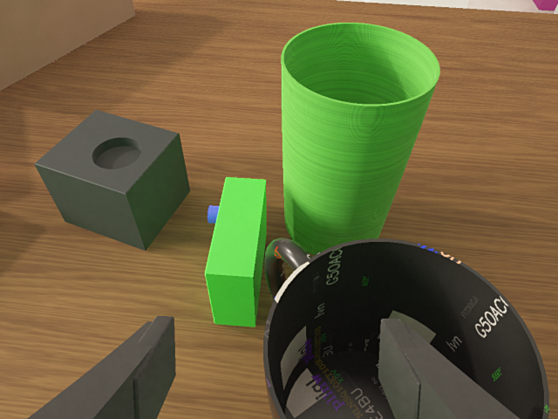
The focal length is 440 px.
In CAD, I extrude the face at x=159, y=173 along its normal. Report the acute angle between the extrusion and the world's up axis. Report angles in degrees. 90°
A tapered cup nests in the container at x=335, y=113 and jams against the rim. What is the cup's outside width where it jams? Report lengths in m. 0.075 meters
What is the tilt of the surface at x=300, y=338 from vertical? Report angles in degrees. 6°
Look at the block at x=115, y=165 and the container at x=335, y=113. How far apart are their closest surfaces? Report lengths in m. 0.070 meters
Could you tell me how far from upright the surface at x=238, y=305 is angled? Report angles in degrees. 0°
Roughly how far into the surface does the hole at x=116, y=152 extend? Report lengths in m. 0.007 meters
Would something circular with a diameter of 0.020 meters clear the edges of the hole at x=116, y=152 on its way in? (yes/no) yes
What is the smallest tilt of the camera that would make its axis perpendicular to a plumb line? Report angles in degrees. 48°
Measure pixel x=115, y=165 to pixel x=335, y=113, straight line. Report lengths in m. 0.148 meters
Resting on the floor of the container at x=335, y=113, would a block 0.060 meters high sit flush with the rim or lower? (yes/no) yes
